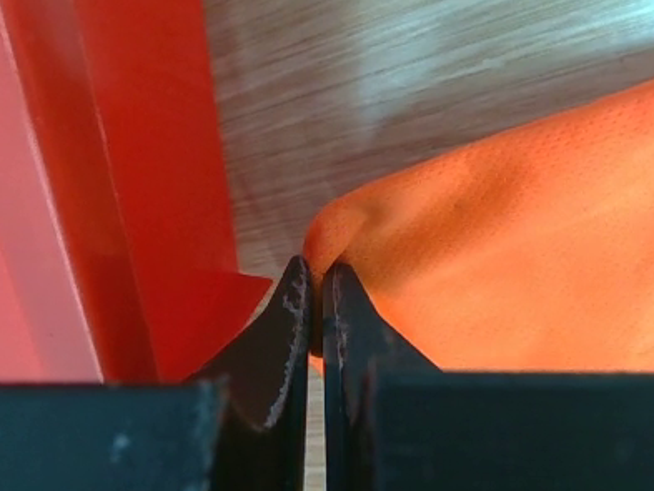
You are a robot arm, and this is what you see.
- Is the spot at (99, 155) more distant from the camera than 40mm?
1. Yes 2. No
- 1.
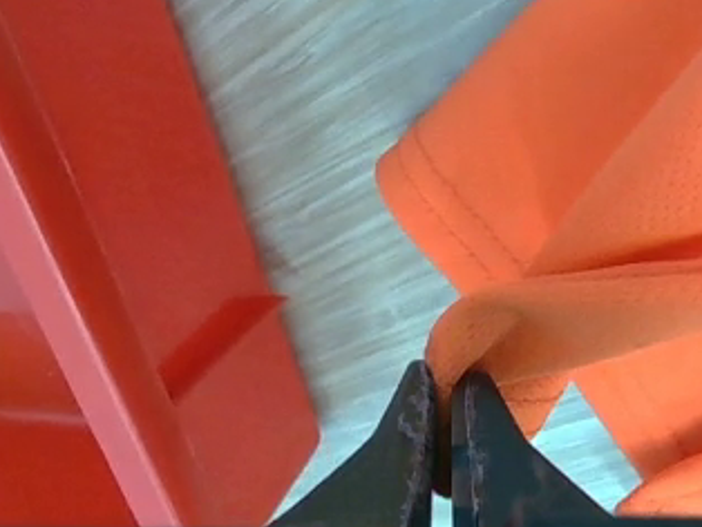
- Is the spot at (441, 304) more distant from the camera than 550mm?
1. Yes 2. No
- 2.
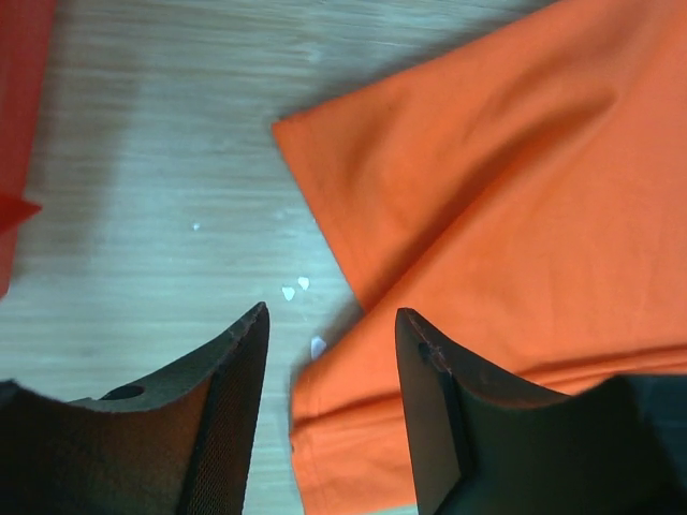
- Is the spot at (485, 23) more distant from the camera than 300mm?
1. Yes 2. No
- 2.
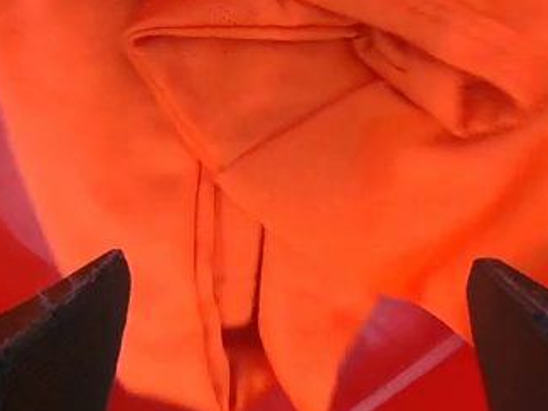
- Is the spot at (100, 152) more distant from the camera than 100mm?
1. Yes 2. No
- 1.
